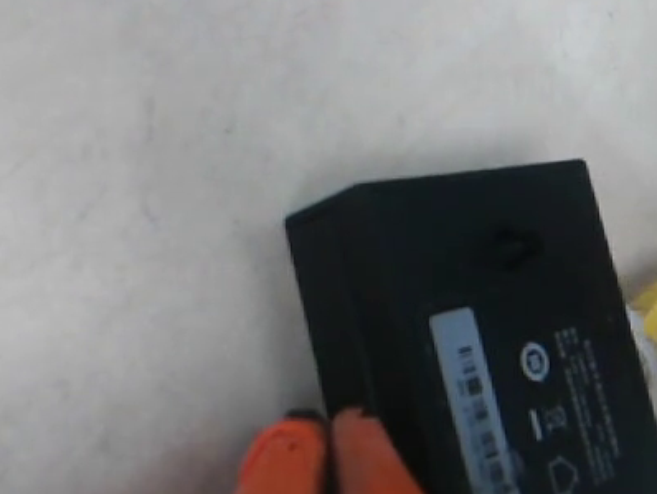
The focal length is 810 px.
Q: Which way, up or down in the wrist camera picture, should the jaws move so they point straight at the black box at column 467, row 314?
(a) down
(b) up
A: (b) up
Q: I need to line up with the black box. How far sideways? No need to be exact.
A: Right: 2 cm.
